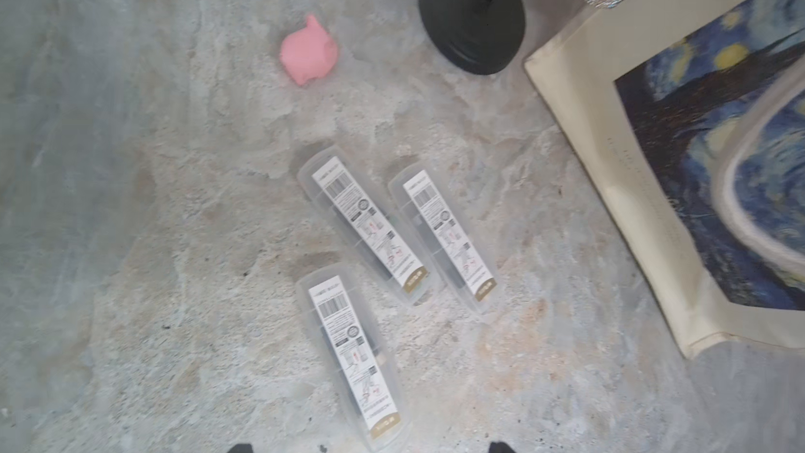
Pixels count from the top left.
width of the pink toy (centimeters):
4.0
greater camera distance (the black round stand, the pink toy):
black round stand
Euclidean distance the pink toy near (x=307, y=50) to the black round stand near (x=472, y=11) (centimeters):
16.7
